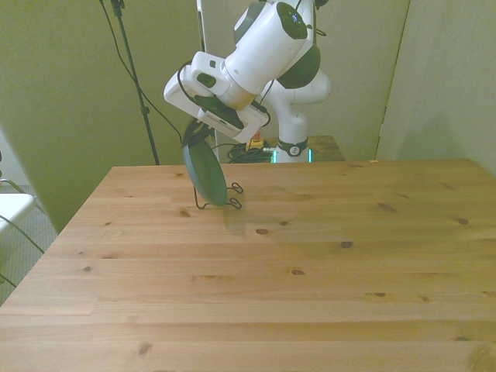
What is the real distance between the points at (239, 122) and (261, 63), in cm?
14.6
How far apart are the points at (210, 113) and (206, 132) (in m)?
0.057
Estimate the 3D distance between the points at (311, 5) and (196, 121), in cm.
37.2
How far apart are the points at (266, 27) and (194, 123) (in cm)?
23.8
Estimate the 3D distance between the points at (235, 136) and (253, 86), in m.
0.139
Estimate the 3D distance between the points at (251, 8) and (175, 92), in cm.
19.6
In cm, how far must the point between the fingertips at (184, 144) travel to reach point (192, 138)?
3.6
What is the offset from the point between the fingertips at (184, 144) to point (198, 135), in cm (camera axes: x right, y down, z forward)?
3.9, -1.5, -3.4
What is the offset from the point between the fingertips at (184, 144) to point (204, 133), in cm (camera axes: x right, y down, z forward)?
5.2, -1.8, -3.7
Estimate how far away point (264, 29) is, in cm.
47.2
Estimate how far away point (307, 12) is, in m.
0.666
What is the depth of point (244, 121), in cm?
62.1
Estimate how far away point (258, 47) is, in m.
0.484
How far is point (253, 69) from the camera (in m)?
0.508
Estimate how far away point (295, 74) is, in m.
0.589
